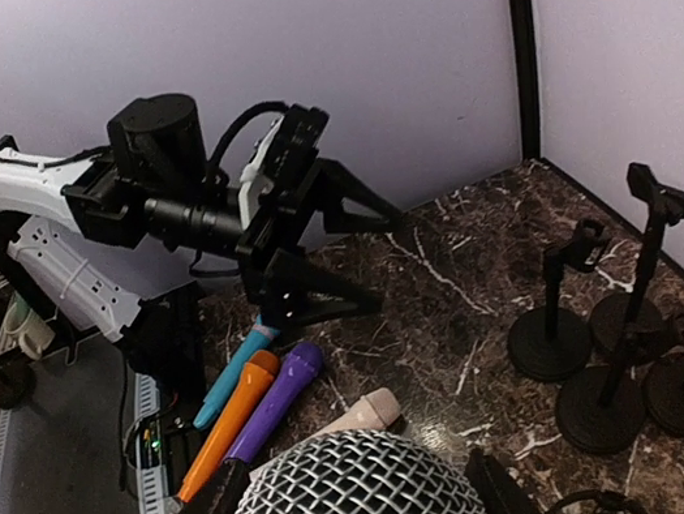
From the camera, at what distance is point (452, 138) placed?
0.802 meters

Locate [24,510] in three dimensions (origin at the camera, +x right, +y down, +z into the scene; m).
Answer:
(-0.520, 0.410, 0.518)

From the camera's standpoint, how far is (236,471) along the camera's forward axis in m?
0.089

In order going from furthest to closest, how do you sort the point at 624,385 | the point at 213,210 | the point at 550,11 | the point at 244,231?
the point at 550,11, the point at 624,385, the point at 213,210, the point at 244,231

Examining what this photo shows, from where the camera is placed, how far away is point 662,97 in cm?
46.9

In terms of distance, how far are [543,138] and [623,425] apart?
59.3cm

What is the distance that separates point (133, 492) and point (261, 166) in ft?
1.680

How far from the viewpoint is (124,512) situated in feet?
1.627

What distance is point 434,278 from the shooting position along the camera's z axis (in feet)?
2.185

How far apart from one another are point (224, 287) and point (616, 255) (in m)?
0.672

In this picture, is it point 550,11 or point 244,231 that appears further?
point 550,11

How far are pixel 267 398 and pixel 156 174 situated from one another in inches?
13.46

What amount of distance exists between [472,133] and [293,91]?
0.356m

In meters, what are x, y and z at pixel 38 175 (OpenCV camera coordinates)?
(-0.303, -0.080, 0.370)

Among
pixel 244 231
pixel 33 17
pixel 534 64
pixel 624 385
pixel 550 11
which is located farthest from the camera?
pixel 534 64

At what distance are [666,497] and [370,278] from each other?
0.520 m

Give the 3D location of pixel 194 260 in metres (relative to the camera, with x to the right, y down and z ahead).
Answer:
(-0.266, 0.006, 0.777)

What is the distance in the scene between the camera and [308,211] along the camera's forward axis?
0.355 m

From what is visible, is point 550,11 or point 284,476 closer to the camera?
point 284,476

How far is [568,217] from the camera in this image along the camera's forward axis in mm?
676

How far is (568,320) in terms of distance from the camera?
0.523 m

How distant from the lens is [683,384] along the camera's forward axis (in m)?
0.402

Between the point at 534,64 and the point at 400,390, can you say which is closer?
the point at 400,390
